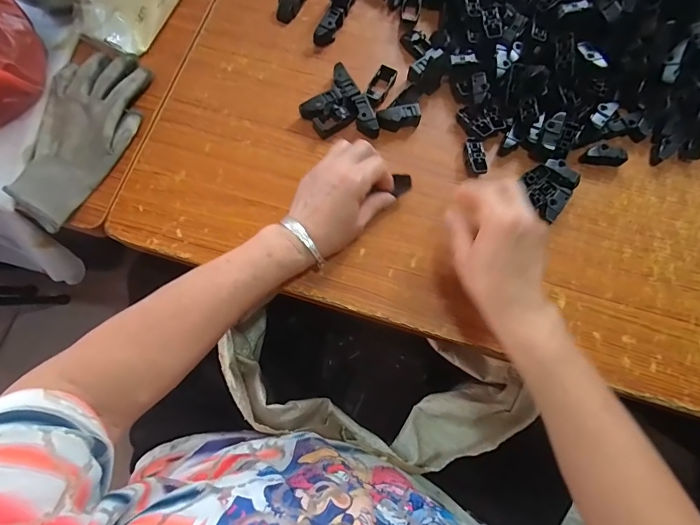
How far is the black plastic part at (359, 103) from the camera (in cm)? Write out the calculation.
Edges: (337, 63), (375, 139)
Actual span: about 10.0 cm
Span in pixels = sqrt((375 - 337)^2 + (139 - 63)^2) = 85 px
Focal length: about 400 px
Distance from the camera = focal length * actual span / span in pixels = 400 * 10.0 / 85 = 47.1 cm
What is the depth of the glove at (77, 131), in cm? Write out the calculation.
Edges: (129, 55), (47, 232)
Actual span: about 21.8 cm
Span in pixels = sqrt((129 - 47)^2 + (232 - 55)^2) = 195 px
Distance from the camera = focal length * actual span / span in pixels = 400 * 21.8 / 195 = 44.7 cm
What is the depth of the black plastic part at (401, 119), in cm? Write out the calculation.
Edges: (378, 122), (421, 113)
Actual span: about 5.2 cm
Span in pixels = sqrt((421 - 378)^2 + (122 - 113)^2) = 44 px
Distance from the camera = focal length * actual span / span in pixels = 400 * 5.2 / 44 = 47.3 cm
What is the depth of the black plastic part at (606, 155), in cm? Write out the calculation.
Edges: (580, 155), (628, 159)
Actual span: about 5.5 cm
Span in pixels = sqrt((628 - 580)^2 + (159 - 155)^2) = 48 px
Distance from the camera = focal length * actual span / span in pixels = 400 * 5.5 / 48 = 45.8 cm
